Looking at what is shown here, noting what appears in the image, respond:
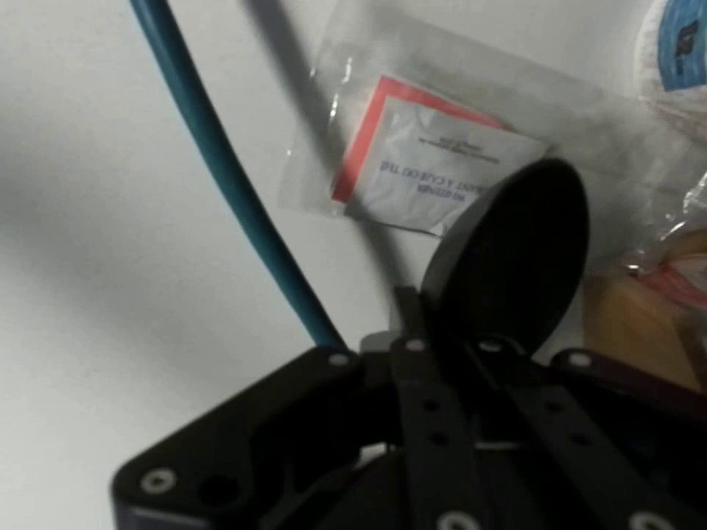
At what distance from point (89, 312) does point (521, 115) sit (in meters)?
0.164

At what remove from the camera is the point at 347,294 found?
207 millimetres

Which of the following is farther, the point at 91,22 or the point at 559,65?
the point at 559,65

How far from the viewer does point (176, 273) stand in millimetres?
187

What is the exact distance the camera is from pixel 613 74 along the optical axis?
0.189 m

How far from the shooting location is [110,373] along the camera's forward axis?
198mm

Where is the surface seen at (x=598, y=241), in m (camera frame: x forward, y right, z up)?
(0.218, 0.095, 0.009)

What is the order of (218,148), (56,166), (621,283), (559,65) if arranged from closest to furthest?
(218,148), (56,166), (559,65), (621,283)

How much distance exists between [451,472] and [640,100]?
0.167 meters

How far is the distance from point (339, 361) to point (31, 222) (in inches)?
4.56

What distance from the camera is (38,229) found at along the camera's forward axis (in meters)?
0.168

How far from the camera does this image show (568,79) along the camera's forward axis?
18.5 cm

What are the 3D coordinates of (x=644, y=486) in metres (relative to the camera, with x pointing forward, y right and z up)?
(0.078, 0.041, -0.031)

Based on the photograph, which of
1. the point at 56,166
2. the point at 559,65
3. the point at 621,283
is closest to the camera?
the point at 56,166

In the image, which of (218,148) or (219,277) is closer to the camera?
(218,148)

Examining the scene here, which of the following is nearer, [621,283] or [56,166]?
[56,166]

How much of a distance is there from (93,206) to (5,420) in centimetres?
9.5

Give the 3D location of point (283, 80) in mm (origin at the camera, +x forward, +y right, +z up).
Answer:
(163, -22, 56)

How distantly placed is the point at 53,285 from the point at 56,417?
0.058 m

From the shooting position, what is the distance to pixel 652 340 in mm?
202

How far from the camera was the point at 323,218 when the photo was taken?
0.186m

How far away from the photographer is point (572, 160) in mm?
198

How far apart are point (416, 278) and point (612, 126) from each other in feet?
0.286
